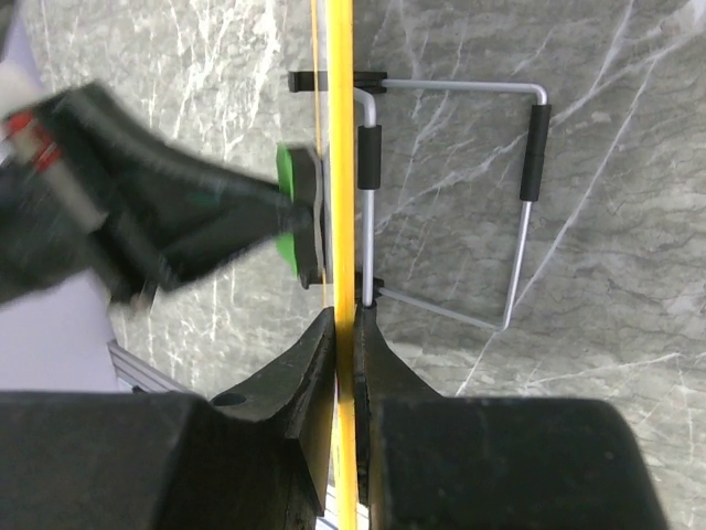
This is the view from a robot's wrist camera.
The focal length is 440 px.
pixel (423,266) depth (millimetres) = 313
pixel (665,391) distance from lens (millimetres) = 242
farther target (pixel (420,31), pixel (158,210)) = pixel (420,31)
